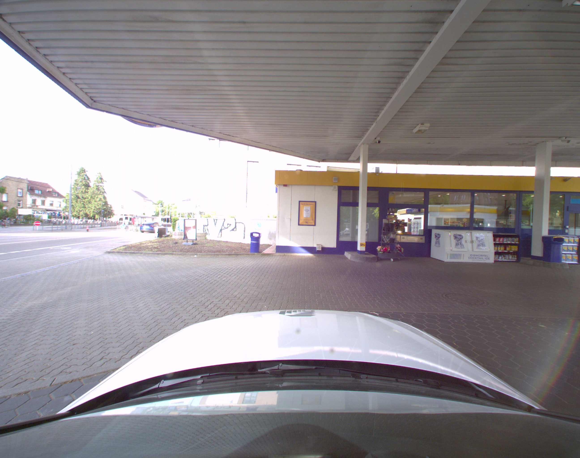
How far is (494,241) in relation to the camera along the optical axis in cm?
863

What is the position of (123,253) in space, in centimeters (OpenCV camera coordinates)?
(-842, 124, 1073)

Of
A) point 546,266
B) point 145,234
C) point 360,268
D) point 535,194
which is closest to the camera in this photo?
point 360,268

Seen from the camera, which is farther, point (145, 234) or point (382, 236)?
point (145, 234)

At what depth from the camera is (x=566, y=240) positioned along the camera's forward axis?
857cm

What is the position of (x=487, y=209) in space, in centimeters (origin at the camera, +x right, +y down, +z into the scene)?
(1205, -110, 1350)

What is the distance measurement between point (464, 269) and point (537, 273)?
200 cm

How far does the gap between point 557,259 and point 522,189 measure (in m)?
2.96

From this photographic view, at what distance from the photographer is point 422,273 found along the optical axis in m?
6.48

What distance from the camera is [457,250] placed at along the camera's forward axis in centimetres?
821

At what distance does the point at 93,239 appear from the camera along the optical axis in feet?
63.3

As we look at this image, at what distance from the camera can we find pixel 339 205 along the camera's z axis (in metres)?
9.31

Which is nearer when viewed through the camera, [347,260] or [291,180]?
[347,260]

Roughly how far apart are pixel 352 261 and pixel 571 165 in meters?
12.2

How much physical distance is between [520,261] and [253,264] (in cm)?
1026

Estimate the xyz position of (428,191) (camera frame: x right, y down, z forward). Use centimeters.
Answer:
(605, -159, 973)

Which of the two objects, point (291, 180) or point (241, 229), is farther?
point (241, 229)

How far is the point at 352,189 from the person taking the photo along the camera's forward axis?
9310mm

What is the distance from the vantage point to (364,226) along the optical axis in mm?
8376

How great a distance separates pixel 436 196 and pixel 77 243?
24.0 m

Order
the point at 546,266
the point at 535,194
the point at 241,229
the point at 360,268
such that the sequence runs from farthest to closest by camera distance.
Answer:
the point at 241,229 > the point at 535,194 > the point at 546,266 > the point at 360,268

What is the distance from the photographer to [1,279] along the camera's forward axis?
6.31 m

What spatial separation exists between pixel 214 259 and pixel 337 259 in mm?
4849
